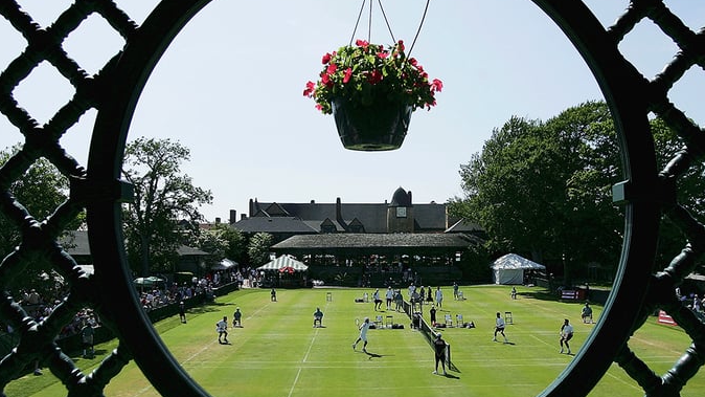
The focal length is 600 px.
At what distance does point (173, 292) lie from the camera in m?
41.5

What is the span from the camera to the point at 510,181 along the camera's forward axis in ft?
144

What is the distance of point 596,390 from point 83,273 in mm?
17014

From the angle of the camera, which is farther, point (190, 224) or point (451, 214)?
point (451, 214)

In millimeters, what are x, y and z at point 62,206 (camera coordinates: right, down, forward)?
(-1115, 32, 2343)

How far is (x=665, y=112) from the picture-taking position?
2.34 m

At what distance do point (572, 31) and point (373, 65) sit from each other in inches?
44.7

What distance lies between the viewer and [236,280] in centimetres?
5393

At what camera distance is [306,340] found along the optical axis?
2433 cm

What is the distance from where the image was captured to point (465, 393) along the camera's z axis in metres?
16.0

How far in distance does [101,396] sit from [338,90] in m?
1.86

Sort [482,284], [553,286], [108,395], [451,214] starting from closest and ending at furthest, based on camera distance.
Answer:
1. [108,395]
2. [553,286]
3. [482,284]
4. [451,214]

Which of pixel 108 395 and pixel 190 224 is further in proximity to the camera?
pixel 190 224

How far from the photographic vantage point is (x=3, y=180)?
2324 mm

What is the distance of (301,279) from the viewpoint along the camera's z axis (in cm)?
5207

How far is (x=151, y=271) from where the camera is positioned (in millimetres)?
58520

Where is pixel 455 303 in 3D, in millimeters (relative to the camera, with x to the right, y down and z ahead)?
(6569, 6661, 38016)

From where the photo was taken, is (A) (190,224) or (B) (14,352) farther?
(A) (190,224)

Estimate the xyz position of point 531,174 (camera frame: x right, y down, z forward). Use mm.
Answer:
(12941, -1732, 42919)

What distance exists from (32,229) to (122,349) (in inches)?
22.2

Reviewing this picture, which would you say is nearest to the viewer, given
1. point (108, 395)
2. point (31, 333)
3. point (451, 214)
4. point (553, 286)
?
point (31, 333)

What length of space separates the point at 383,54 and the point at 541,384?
15694mm

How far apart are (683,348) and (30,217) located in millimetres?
24144
